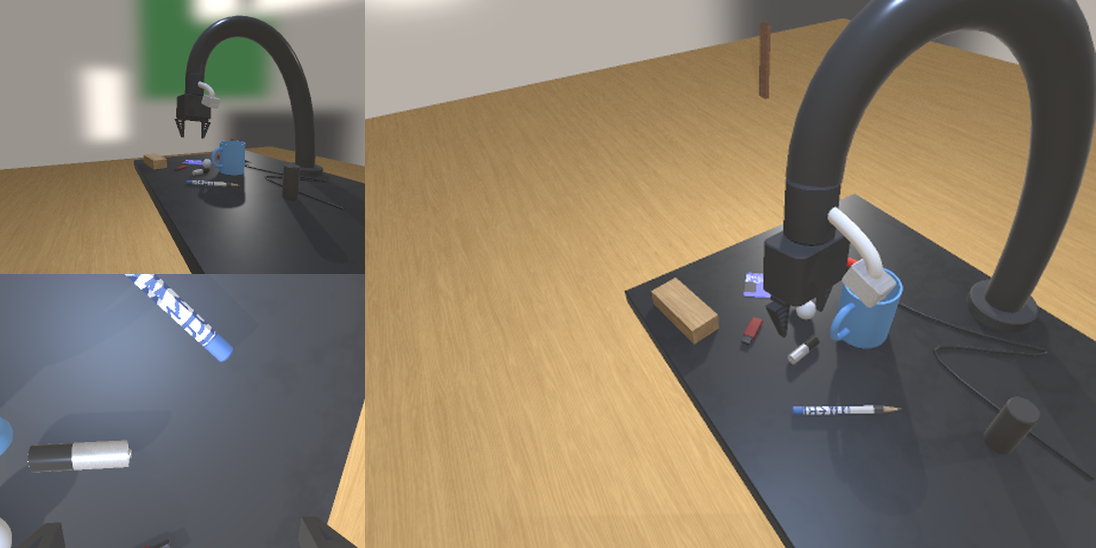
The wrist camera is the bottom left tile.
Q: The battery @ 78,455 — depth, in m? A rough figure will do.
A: 0.19 m
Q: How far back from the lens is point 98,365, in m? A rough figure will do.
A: 0.19 m
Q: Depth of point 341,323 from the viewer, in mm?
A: 201 mm
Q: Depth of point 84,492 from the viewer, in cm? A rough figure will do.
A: 21 cm
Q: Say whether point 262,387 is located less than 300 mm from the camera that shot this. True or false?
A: true
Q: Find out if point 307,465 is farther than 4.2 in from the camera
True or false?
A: true
